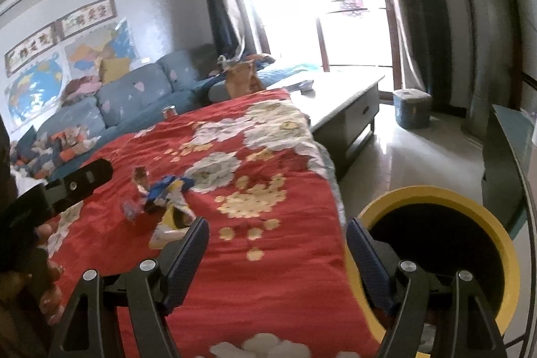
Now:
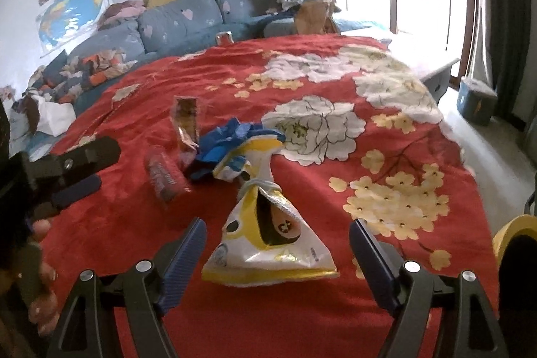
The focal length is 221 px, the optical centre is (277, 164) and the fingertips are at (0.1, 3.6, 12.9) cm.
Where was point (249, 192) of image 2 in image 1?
[168, 207]
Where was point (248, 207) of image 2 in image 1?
[167, 214]
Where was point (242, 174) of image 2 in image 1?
[166, 200]
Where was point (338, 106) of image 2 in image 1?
[229, 154]
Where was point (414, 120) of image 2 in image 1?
[273, 150]
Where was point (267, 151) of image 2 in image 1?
[179, 187]
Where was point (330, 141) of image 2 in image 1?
[220, 177]
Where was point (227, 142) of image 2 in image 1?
[159, 186]
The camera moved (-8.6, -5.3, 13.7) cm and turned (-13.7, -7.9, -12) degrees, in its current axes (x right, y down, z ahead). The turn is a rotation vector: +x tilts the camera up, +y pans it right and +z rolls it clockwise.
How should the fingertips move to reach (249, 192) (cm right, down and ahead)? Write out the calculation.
In image 1: (168, 207)
Lens distortion: too large to triangulate
Depth by eye ≈ 13.8 cm
Right of the camera = (x − centre x) × depth ÷ focal length = (249 − 277) × 13.8 ÷ 221 = -1.7 cm
Down from the camera = (y − centre y) × depth ÷ focal length = (192 − 164) × 13.8 ÷ 221 = 1.7 cm
Offset = (right, down, depth) − fingertips = (-1.7, 1.7, 13.8) − (0.1, 3.6, 12.9) = (-1.8, -1.9, 0.9) cm
If I closed now, would that point be between the fingertips? maybe
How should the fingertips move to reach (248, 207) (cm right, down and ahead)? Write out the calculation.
In image 1: (167, 214)
Lens distortion: noticeable, but triangulation still works here
With the camera's turn undone = (167, 214) rotated by (13.7, 7.9, 12) degrees = (202, 140)
Disparity in y = 140 − 207 = -67 px
Pixels from centre = 140 − 164 = -24 px
Depth = (focal length × move down − pixels from centre × move ahead) ÷ disparity = (221 × (-5.3) − (-24) × 13.7) ÷ (-67) = (-1171.3 − (-328.8)) ÷ (-67) = -842.5 ÷ (-67) = 12.6 cm
Right of the camera = (x − centre x) × depth ÷ focal length = (248 − 277) × 12.6 ÷ 221 = -1.7 cm
Down from the camera = (y − centre y) × depth ÷ focal length = (207 − 164) × 12.6 ÷ 221 = 2.5 cm
Offset = (right, down, depth) − fingertips = (-1.7, 2.5, 12.6) − (0.1, 3.6, 12.9) = (-1.8, -1.1, -0.3) cm
If I closed now, would that point be between the fingertips? maybe
